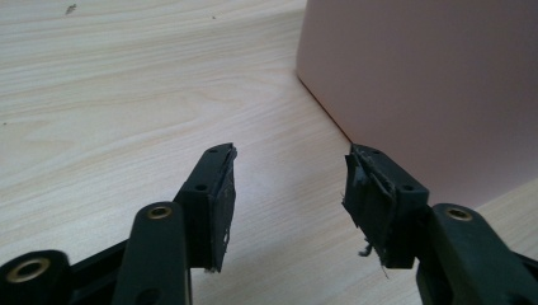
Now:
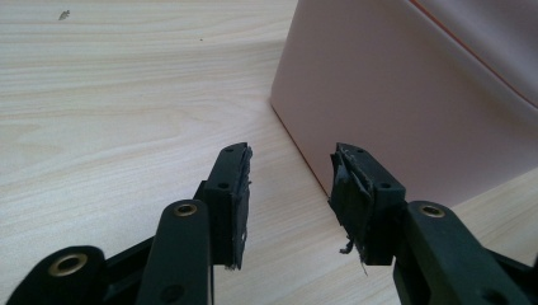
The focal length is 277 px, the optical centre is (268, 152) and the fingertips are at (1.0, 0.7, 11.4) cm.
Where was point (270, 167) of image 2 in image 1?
[304, 144]
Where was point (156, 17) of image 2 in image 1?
[165, 0]
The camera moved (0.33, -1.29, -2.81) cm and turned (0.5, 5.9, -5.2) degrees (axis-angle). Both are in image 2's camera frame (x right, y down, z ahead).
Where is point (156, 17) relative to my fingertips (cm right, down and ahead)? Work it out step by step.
Same point in image 1: (165, 0)
Lens distortion: small
Corrected for the turn = (165, 0) rotated by (-0.5, -5.9, 5.2) degrees = (147, -14)
Shift in y = -14 - 17 = -31 px
Pixels from centre = -14 - 152 = -166 px
Depth = (focal length × move down - pixels from centre × move ahead) / shift = (277 × (-1.29) - (-166) × (-2.81)) / (-31) = (-357.33 - 466.46) / (-31) = -823.79 / (-31) = 26.6 cm
Right of the camera ≈ -10.9 cm
Down from the camera ≈ -13.1 cm
Offset = (right, down, depth) - fingertips = (-10.9, -13.1, 26.6) - (1.0, 0.7, 11.4) = (-11.9, -13.8, 15.2) cm
If I closed now, would that point be between the fingertips? no
